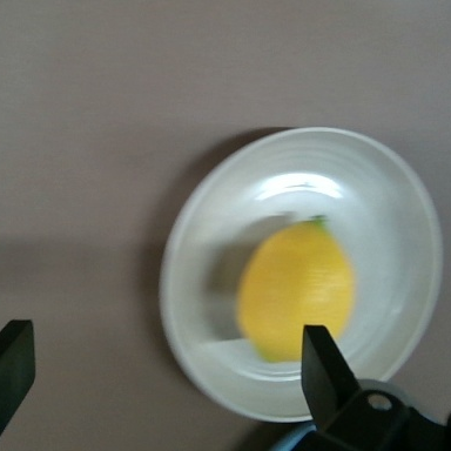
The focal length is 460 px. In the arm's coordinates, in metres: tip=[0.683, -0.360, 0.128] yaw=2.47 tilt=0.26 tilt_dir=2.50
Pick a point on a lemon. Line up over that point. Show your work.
Lemon: at (296, 280)
Spot straight below the gripper: (129, 258)
Offset right in the image ≈ 0.086 m
Offset up in the image ≈ -0.006 m
Image right, in the arm's axes = (cos(yaw), sin(yaw)) = (cos(2.47), sin(2.47)) = (-0.783, 0.622)
Image up, in the arm's axes = (-sin(yaw), cos(yaw)) = (-0.622, -0.783)
Move = offset right × image right + offset up × image up = 0.086 × (-0.783, 0.622) + (-0.006) × (-0.622, -0.783) = (-0.064, 0.058) m
Target = tip + move = (0.683, -0.360) + (-0.064, 0.058) = (0.619, -0.302) m
Distance to move = √((-0.064)² + 0.058²) = 0.086 m
Lined up to begin with (within 0.02 m)? 0.086 ≥ 0.02, so no
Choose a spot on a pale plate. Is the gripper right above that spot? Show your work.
Pale plate: at (294, 175)
Spot straight below the gripper: (129, 258)
Offset right in the image ≈ 0.106 m
Offset up in the image ≈ 0.050 m
Image right, in the arm's axes = (cos(yaw), sin(yaw)) = (cos(2.47), sin(2.47)) = (-0.783, 0.622)
Image up, in the arm's axes = (-sin(yaw), cos(yaw)) = (-0.622, -0.783)
Move = offset right × image right + offset up × image up = 0.106 × (-0.783, 0.622) + 0.050 × (-0.622, -0.783) = (-0.114, 0.027) m
Target = tip + move = (0.683, -0.360) + (-0.114, 0.027) = (0.569, -0.333) m
Distance to move = √((-0.114)² + 0.027²) = 0.117 m
Lined up (within 0.02 m)? 0.117 ≥ 0.02, so no
